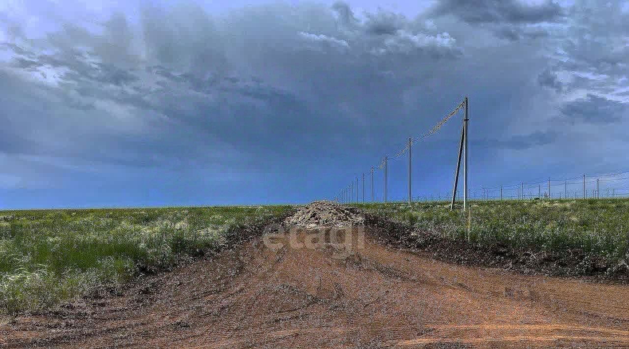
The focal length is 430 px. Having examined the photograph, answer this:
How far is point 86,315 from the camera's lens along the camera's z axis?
8.40 metres

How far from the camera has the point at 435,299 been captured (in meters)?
8.96

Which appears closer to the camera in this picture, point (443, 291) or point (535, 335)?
point (535, 335)

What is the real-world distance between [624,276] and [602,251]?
5.19 feet

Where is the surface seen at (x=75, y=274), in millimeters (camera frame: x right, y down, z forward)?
(-6526, 2740, 11659)

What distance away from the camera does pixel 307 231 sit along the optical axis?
2097 centimetres

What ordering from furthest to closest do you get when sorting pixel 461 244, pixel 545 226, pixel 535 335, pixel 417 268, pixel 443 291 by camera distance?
pixel 545 226, pixel 461 244, pixel 417 268, pixel 443 291, pixel 535 335

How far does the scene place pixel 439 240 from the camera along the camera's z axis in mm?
16231

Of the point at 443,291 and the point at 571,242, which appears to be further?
the point at 571,242

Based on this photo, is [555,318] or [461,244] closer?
[555,318]

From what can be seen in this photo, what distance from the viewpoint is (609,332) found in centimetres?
700

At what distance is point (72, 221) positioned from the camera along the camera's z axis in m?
33.9

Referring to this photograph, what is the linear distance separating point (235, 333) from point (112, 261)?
7812 mm

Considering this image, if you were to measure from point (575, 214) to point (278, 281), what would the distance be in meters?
22.3

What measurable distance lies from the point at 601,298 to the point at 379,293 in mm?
4900

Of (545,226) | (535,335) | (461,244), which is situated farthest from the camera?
(545,226)

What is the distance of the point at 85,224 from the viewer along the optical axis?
28476 millimetres

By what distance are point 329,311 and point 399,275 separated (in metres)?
4.03

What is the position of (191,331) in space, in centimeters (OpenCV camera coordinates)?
(-208, 266, 722)

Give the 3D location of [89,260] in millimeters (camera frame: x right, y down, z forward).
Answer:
(-7020, 2689, 13339)

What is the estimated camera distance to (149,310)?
345 inches

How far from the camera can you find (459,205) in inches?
1248

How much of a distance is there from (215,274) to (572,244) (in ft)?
36.7
